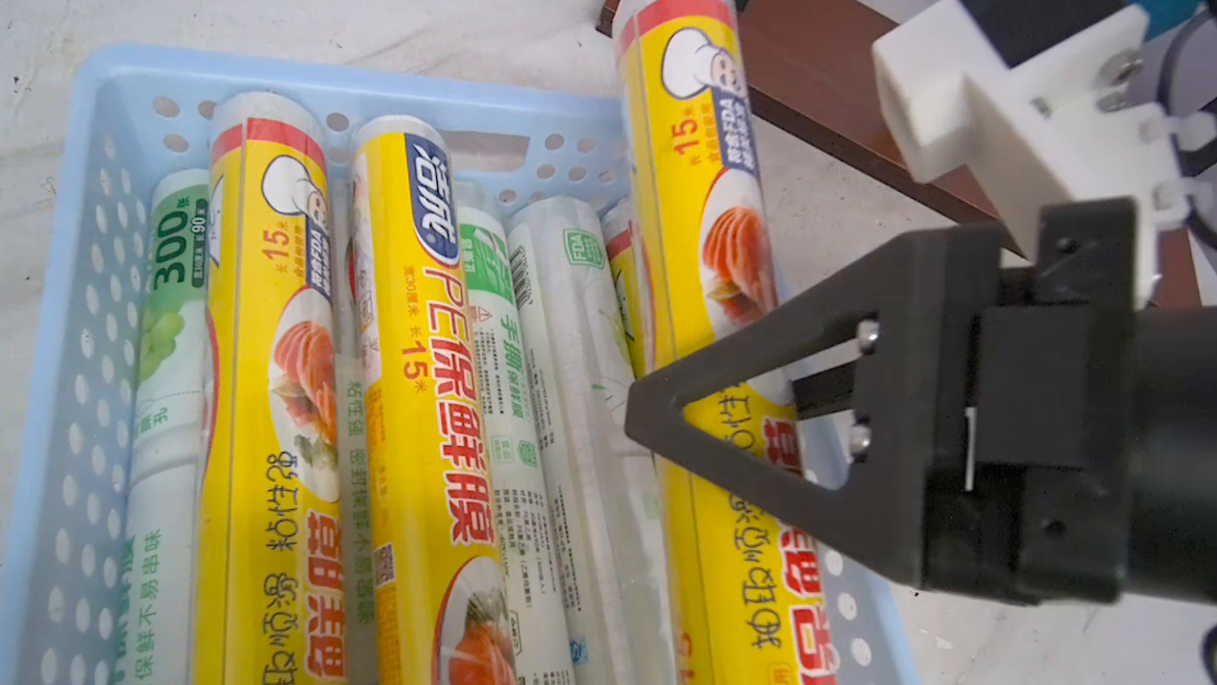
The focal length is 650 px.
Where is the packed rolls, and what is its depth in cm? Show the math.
Position in the image: (444, 470)
Edges: (376, 580), (506, 564)
Apparent span = sqrt((506 - 376)**2 + (580 - 564)**2) = 131 px
True span ~ 3.8 cm
Distance from the camera = focal length * true span / apparent span = 650 * 3.8 / 131 = 18.9 cm
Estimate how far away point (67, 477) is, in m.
0.18
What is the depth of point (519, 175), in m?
0.29
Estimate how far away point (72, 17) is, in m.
0.32
